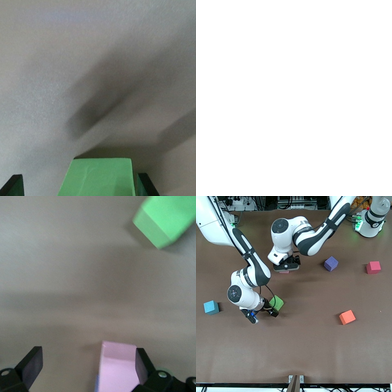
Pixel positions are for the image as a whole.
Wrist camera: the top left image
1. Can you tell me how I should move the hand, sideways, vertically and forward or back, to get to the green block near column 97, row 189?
Looks like 14 mm to the right, 6 mm down and 11 mm back.
